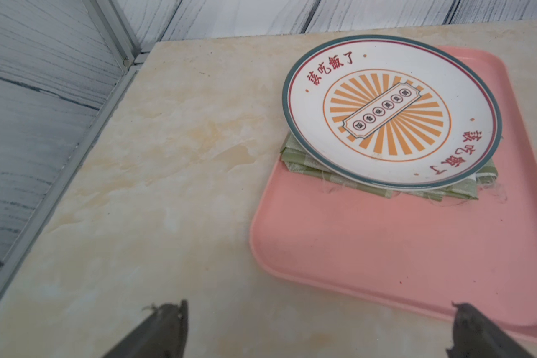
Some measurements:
The printed round plate @ (390, 113) is located 8 inches from the end effector's fingertips.
From the hand's current position, the flat pink tray @ (395, 255) is to the right.
The approach-axis offset between the TCP and the flat pink tray @ (395, 255) is 3 inches.
